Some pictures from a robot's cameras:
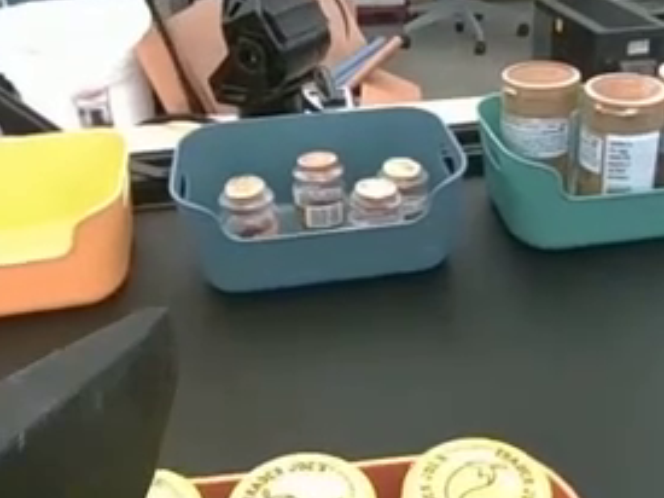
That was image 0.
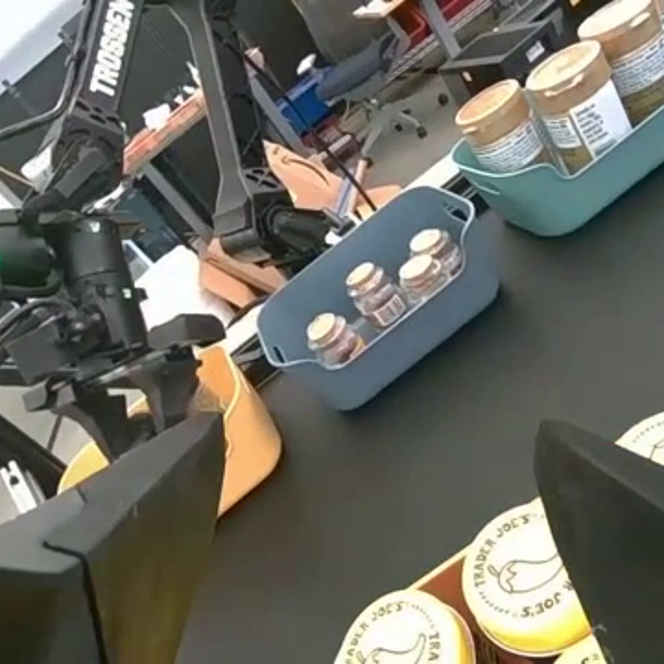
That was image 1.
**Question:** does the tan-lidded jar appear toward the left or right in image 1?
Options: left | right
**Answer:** right

